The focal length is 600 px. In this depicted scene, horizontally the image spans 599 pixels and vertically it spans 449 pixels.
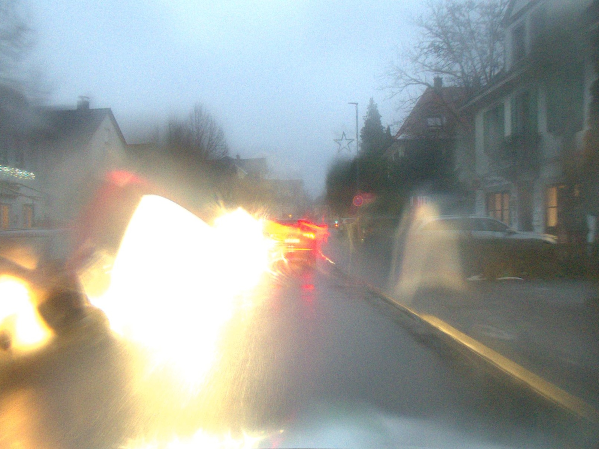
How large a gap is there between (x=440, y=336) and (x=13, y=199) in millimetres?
31732

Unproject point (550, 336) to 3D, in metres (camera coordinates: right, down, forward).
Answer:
(3.05, 1.29, 7.35)

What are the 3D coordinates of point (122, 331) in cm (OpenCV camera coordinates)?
(-246, 142, 840)

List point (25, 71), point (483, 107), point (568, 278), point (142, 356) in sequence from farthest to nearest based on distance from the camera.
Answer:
point (483, 107) > point (568, 278) > point (25, 71) > point (142, 356)

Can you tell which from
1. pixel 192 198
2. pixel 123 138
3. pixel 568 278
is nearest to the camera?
pixel 568 278

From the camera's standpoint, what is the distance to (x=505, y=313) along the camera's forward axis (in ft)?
30.2

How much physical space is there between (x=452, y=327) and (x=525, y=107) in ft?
51.6

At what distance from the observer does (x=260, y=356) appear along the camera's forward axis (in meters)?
7.12

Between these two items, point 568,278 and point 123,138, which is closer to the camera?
point 568,278

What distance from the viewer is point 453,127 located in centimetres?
3258

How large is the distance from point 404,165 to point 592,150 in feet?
74.3

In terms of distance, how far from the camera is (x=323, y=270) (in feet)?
61.3

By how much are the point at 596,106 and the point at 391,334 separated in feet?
28.5

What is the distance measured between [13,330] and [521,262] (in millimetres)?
11462

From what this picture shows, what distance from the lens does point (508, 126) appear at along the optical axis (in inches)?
931

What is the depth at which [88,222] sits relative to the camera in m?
48.7

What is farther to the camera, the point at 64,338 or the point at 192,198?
the point at 192,198

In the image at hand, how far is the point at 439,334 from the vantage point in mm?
8486

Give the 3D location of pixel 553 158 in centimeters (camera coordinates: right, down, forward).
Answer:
(835, -208, 1989)

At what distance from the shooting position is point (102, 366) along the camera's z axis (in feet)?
21.5

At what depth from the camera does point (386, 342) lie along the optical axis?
25.7 feet

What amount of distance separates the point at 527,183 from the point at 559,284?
10.1 m

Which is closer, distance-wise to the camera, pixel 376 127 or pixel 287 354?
pixel 287 354
